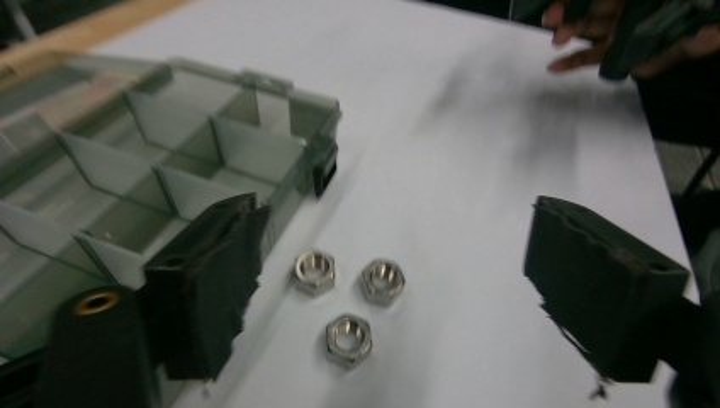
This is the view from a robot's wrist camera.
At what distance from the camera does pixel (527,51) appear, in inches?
Around 16.6 in.

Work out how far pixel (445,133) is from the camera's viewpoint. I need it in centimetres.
Around 30.1 cm.

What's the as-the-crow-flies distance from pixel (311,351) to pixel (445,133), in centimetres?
Around 20.2 cm.

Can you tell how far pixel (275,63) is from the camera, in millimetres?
Around 351 mm.

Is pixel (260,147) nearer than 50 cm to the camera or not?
Yes.

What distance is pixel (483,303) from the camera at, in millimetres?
Around 201 mm.

